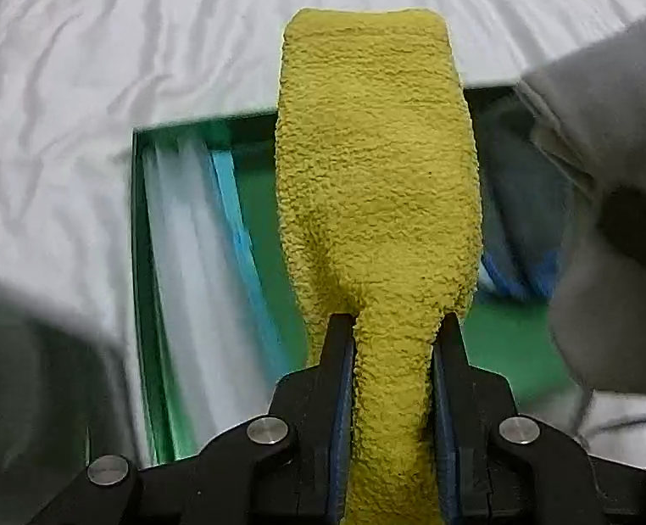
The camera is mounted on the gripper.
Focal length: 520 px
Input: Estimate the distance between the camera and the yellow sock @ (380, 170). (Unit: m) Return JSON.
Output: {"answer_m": 0.112}
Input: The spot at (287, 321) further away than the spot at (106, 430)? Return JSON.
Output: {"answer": true}
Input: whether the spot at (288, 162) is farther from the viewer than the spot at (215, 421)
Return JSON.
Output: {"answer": false}
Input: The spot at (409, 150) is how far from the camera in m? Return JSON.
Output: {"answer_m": 0.113}
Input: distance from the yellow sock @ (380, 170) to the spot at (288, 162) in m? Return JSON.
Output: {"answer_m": 0.023}
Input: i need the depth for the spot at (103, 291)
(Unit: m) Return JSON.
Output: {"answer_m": 0.279}
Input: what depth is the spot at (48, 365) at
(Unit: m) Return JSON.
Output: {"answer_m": 0.254}
